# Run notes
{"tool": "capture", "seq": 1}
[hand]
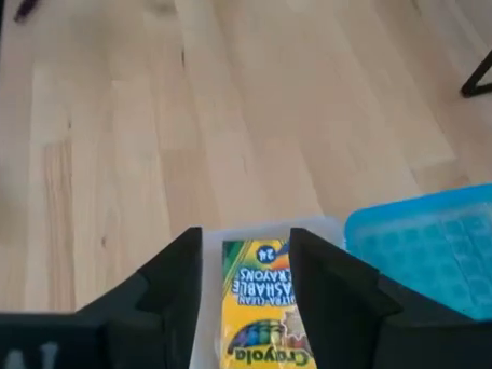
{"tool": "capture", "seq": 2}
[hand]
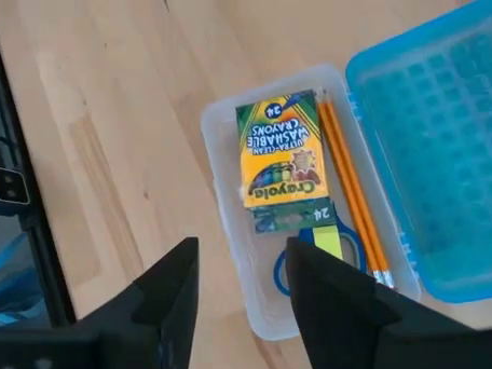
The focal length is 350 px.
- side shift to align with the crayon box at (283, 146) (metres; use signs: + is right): 0.05
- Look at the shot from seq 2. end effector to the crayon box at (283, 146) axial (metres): 0.20
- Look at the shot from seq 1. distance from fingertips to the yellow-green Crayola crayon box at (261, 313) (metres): 0.16
